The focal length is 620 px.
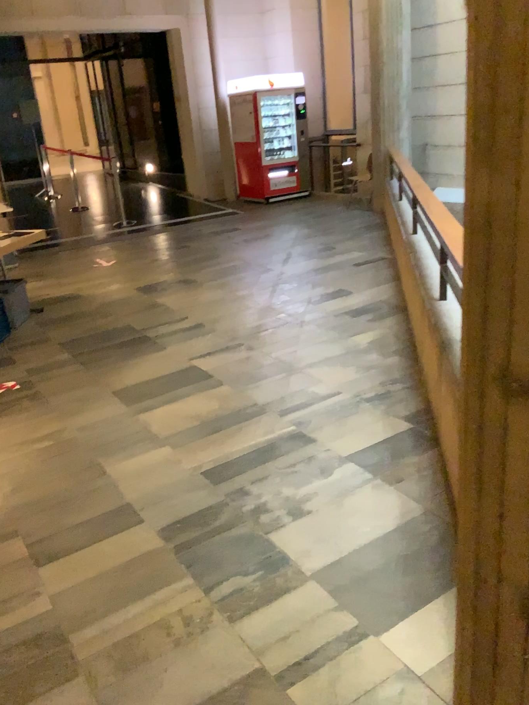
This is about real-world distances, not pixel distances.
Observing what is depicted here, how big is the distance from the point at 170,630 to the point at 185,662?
15cm

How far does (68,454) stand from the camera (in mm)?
3191

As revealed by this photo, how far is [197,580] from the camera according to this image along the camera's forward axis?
2250 mm

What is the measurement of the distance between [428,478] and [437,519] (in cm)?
29

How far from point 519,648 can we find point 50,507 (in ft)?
7.01

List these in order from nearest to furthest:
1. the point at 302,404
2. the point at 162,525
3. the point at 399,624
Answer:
the point at 399,624 → the point at 162,525 → the point at 302,404

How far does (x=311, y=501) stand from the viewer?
2.63m

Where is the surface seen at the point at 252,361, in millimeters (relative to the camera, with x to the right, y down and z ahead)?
(-75, 57, 4127)

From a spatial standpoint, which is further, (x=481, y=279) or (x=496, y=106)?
(x=481, y=279)

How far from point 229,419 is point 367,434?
2.49ft

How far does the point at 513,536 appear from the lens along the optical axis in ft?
3.59

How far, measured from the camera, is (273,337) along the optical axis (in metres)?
4.49

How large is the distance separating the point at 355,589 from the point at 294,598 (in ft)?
0.69

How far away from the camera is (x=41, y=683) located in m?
1.90

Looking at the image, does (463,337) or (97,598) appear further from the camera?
(97,598)

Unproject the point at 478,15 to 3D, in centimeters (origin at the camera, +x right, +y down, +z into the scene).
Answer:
(32, -50, 91)

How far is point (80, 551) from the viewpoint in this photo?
2456 mm

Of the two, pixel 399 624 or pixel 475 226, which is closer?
pixel 475 226

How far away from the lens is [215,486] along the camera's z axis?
9.20ft

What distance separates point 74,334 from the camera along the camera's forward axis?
16.2 feet

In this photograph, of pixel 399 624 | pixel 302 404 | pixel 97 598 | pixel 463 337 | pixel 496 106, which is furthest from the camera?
pixel 302 404

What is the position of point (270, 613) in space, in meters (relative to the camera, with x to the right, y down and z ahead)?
(0.02, 0.86, 2.07)

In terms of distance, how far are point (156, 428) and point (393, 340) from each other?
1.77 m
